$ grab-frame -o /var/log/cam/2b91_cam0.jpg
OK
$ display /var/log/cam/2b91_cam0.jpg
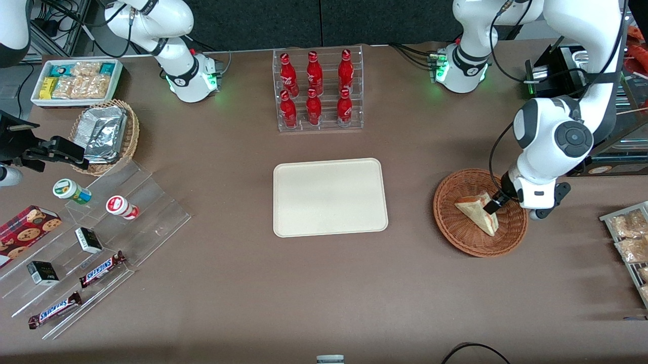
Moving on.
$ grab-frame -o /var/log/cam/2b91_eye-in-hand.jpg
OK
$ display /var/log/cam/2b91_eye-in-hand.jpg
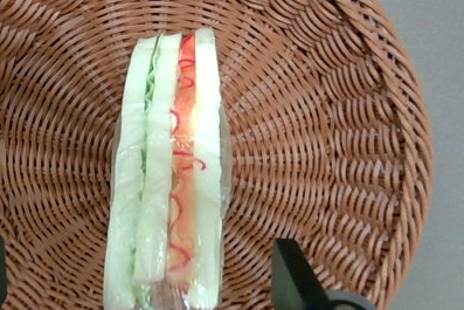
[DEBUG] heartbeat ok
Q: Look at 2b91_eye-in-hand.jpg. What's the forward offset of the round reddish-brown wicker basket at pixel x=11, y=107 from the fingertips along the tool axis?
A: 13.1 cm
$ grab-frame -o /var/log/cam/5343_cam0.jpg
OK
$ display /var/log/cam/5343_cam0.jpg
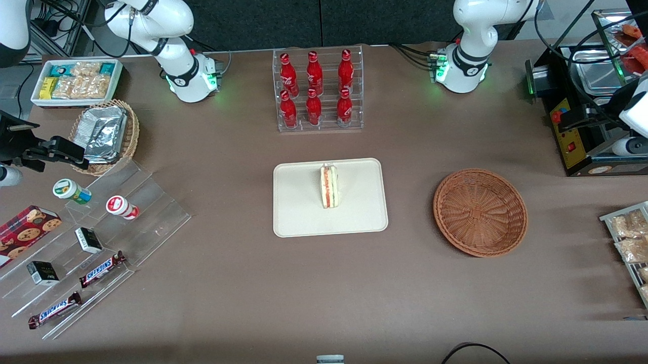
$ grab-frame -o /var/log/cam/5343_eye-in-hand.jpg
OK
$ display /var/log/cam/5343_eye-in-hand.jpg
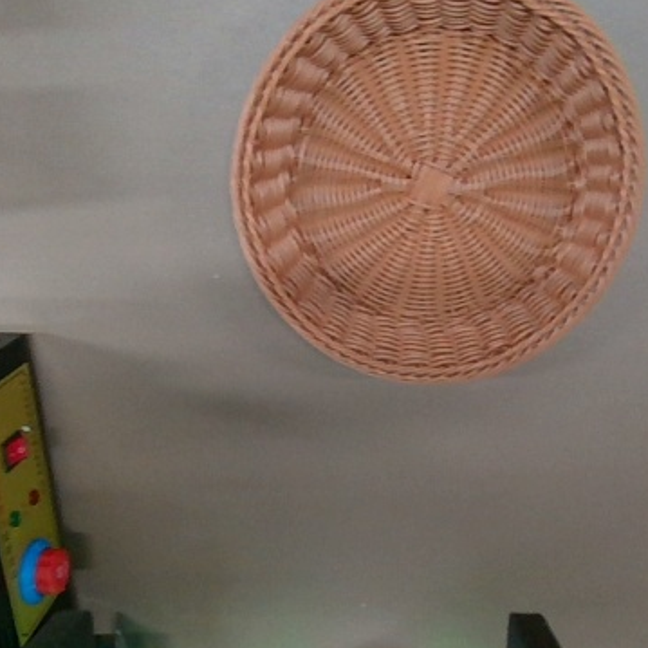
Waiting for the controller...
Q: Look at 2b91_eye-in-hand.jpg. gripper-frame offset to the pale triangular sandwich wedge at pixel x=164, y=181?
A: right: 0.7 cm, up: 1.0 cm, forward: 3.9 cm
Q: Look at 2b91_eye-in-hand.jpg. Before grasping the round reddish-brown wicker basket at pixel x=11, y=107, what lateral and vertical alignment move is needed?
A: left: 9.2 cm, up: 2.7 cm
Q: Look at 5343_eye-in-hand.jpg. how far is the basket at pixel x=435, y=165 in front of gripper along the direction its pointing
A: 40.7 cm
